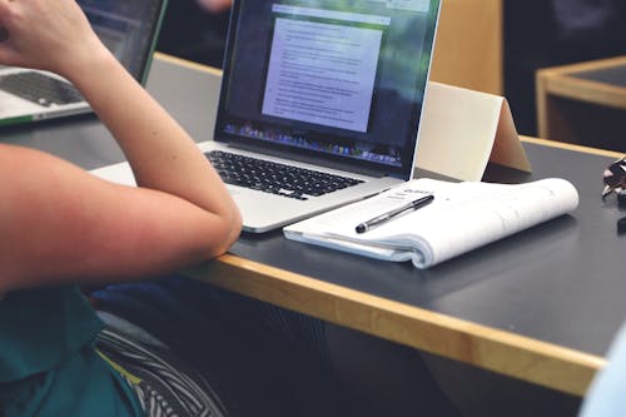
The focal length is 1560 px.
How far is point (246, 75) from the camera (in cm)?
226.0
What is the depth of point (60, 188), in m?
1.612
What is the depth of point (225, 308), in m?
2.145
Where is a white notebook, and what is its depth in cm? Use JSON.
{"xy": [438, 218], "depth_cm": 180.6}
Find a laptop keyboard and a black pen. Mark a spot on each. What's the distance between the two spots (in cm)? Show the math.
Laptop keyboard: pixel (276, 177), depth ≈ 209.7 cm
Black pen: pixel (393, 213), depth ≈ 187.6 cm
Gap across the image ≈ 15.4 cm
Depth gap = 209.7 − 187.6 = 22.1 cm
Straight-line distance = √(gap across the image² + depth gap²) = √(15.4² + 22.1²) = 26.9 cm
